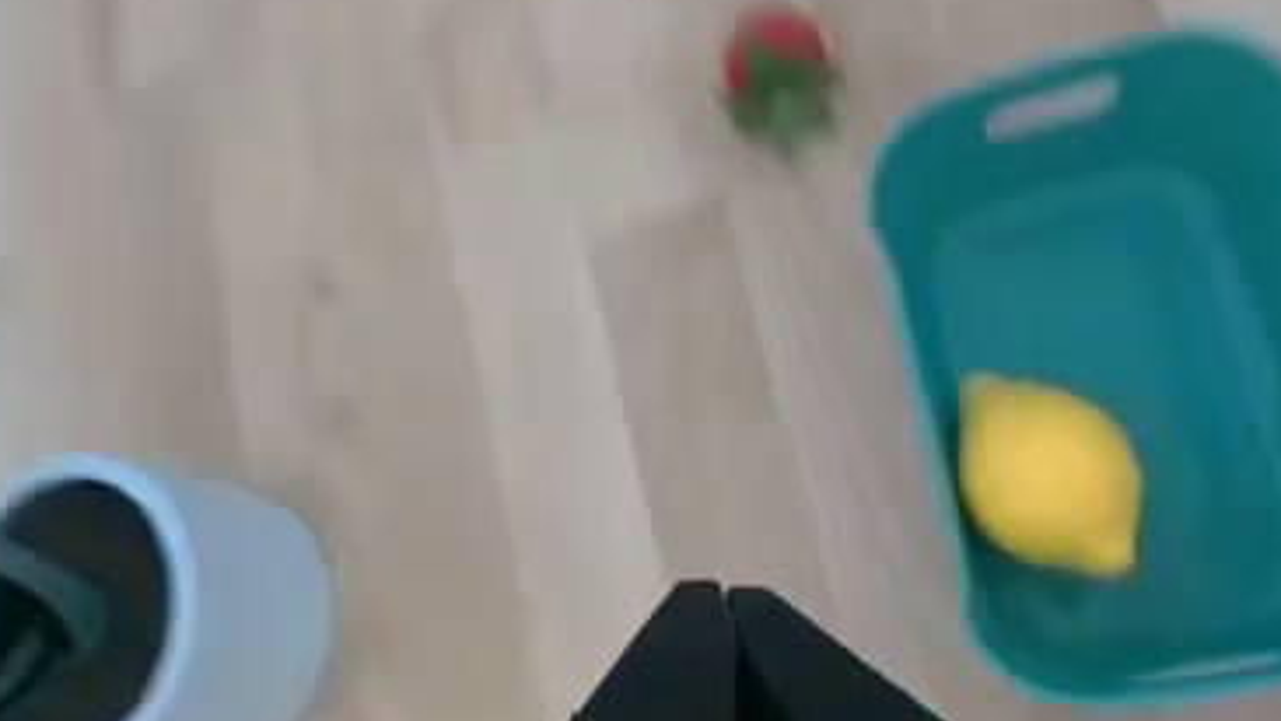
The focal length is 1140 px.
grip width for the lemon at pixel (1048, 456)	4 centimetres.
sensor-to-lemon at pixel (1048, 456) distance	28 centimetres.
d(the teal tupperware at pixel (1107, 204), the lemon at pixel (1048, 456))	9 centimetres.
